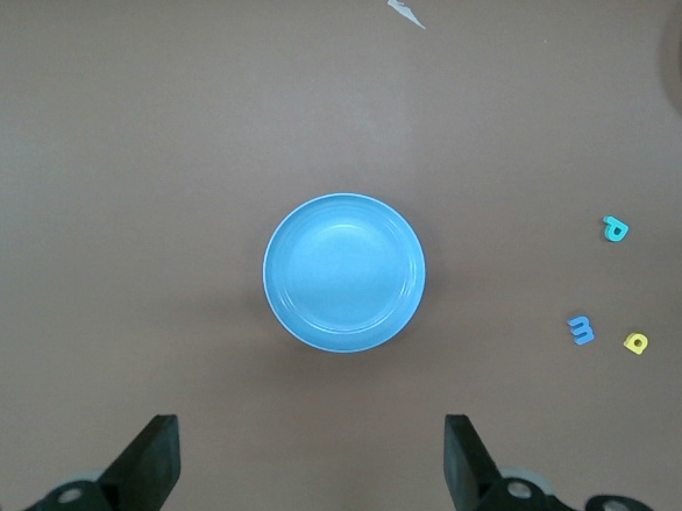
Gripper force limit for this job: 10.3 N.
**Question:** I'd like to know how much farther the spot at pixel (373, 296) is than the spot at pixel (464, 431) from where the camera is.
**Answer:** About 43.8 centimeters.

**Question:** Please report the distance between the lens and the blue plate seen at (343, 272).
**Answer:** About 56.9 centimeters.

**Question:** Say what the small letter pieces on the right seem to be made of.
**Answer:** Plastic or foam

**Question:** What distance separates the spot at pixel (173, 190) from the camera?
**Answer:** About 55.6 centimeters.

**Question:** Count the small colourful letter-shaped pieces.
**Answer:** Three pieces

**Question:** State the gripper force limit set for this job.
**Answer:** 10.3 N

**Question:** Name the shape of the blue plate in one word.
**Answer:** Round

